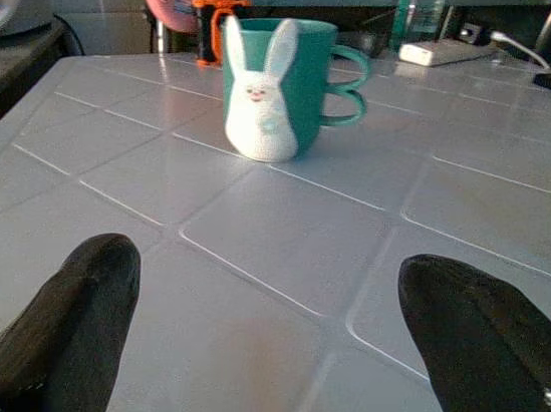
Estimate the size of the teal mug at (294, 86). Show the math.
True span ≈ 9.3 cm
Edge pixels: (291, 157), (297, 20)
Span in pixels = √((297 - 291)² + (157 - 20)²) = 137 px
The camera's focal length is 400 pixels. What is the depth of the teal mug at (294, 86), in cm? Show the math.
Distance = focal length × true span / span in pixels = 400 × 9.3 / 137 = 27.2 cm
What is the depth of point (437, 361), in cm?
8.3
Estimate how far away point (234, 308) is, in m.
0.18
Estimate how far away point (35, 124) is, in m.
0.37
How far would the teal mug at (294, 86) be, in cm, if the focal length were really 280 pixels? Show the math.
Distance = focal length × true span / span in pixels = 280 × 9.3 / 137 = 19.0 cm
